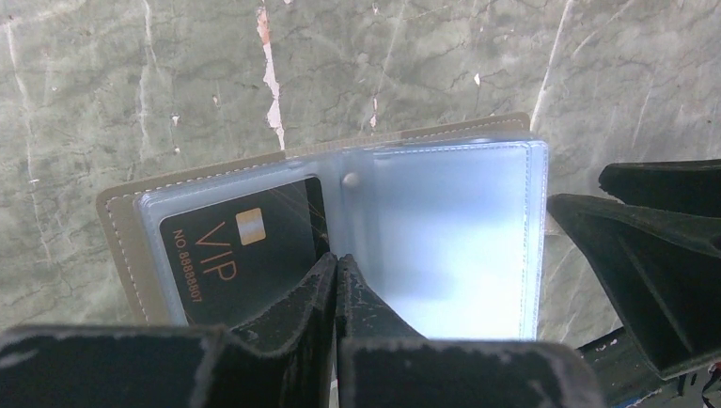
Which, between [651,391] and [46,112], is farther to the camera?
[651,391]

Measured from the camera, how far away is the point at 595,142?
20.7 cm

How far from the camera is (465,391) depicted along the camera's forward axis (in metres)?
0.031

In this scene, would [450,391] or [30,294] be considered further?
[30,294]

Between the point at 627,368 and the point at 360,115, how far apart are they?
265 mm

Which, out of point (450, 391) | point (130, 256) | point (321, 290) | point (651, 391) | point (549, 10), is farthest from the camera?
point (651, 391)

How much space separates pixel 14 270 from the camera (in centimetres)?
11.5

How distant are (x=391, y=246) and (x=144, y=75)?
0.323 feet

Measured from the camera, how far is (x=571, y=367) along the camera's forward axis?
0.033 metres

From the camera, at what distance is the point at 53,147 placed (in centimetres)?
11.2

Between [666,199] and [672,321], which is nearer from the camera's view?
[672,321]

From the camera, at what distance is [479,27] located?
161mm

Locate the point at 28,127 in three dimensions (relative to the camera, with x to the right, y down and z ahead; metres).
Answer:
(-0.091, -0.021, 0.108)

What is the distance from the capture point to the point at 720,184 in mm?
156

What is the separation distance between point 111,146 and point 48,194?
2.2 centimetres

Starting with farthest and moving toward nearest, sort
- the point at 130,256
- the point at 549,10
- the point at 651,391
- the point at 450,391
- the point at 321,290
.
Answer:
the point at 651,391
the point at 549,10
the point at 130,256
the point at 321,290
the point at 450,391

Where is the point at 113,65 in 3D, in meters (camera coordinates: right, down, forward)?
(-0.070, -0.039, 0.113)

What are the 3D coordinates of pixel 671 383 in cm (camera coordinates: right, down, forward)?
(23.2, 13.4, 30.0)

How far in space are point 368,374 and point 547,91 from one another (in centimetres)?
18.6

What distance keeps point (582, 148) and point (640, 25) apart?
0.064 meters

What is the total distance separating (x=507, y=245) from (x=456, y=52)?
7.7 centimetres

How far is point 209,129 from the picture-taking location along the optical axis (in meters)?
0.128

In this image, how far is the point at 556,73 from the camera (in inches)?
7.26
